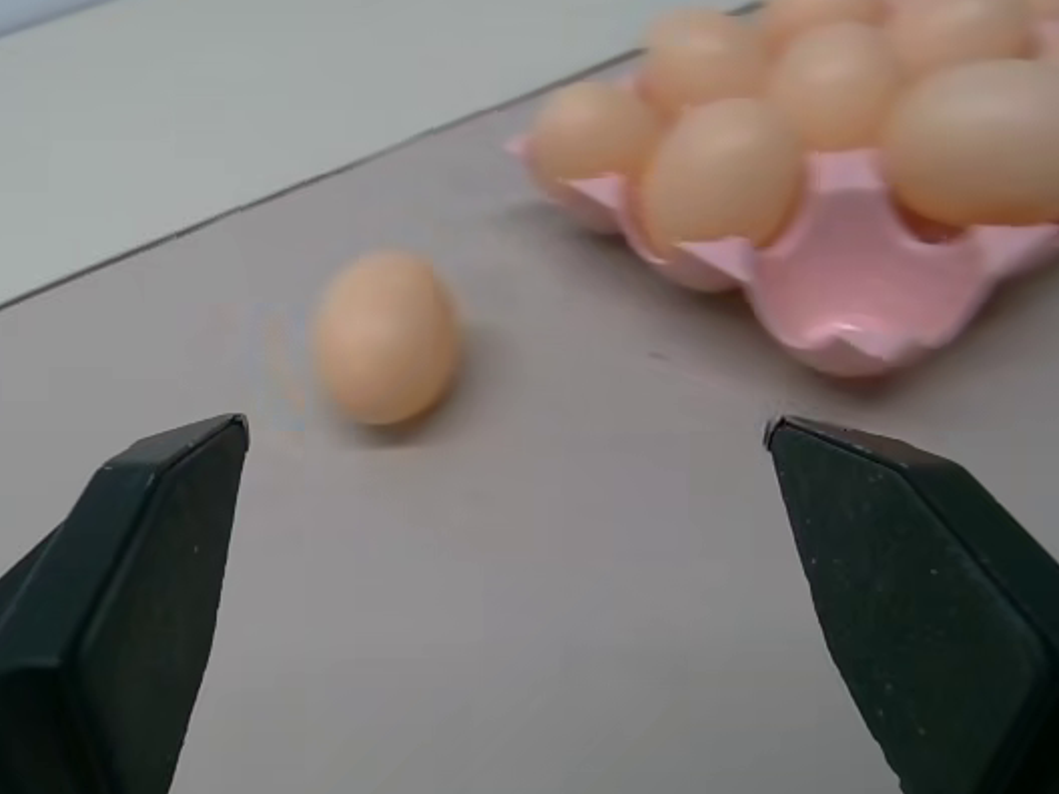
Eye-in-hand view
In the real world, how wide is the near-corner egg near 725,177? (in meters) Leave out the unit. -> 0.039
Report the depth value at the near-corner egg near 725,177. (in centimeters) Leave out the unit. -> 19.1
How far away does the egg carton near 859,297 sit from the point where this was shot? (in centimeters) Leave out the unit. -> 18.5
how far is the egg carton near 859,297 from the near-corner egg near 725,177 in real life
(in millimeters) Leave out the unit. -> 43
